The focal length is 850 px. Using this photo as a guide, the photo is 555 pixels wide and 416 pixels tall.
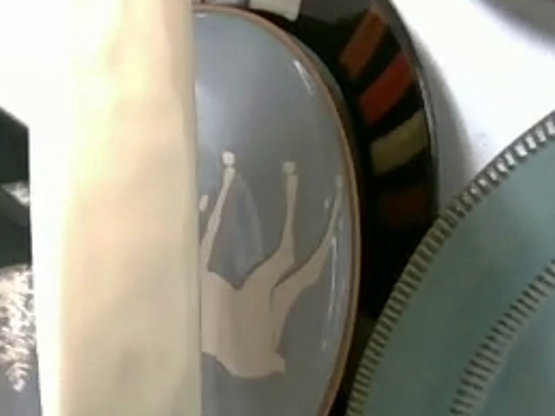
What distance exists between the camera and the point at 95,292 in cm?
8.0

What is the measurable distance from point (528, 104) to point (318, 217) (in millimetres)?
67

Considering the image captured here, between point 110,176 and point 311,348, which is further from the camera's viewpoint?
point 311,348

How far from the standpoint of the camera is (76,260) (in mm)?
80

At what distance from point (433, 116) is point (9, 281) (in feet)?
0.68

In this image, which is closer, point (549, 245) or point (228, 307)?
point (549, 245)

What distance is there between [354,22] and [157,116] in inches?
7.97

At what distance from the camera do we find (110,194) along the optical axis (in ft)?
0.27

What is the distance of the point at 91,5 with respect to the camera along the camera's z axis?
82mm

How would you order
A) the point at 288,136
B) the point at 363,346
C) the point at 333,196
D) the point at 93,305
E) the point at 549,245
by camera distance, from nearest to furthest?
the point at 93,305 → the point at 549,245 → the point at 363,346 → the point at 333,196 → the point at 288,136

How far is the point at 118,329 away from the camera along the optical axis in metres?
0.08

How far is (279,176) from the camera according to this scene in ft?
0.94

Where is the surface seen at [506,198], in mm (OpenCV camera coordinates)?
(56, -2, 222)

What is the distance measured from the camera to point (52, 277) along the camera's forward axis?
0.262 ft

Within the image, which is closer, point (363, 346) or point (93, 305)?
point (93, 305)

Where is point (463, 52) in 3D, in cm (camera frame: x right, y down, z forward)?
(5.5, -4.6, 27.5)

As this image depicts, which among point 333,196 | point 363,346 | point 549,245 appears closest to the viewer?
point 549,245

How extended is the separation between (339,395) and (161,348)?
16.5cm

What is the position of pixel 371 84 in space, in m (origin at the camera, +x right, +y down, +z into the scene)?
(0.028, -0.037, 0.270)

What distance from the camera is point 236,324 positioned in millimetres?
286

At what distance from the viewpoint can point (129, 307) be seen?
0.266 ft

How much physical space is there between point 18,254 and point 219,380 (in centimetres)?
9.6
